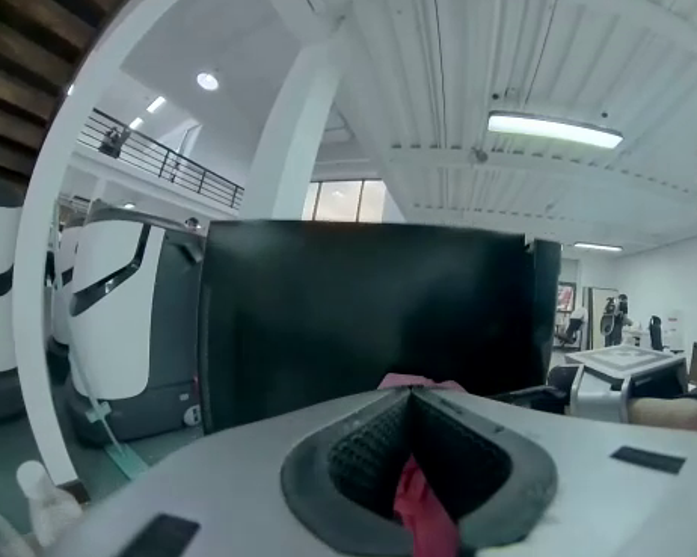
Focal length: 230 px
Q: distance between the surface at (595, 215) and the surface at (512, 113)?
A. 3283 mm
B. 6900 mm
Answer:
A
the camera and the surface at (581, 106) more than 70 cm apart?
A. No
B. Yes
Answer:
B
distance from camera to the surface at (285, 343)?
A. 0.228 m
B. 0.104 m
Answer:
A
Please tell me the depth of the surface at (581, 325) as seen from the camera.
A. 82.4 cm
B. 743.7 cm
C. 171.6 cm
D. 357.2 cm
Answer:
D
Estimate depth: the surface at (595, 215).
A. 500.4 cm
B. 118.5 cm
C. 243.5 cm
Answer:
C
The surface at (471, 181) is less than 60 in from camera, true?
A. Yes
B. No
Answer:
B
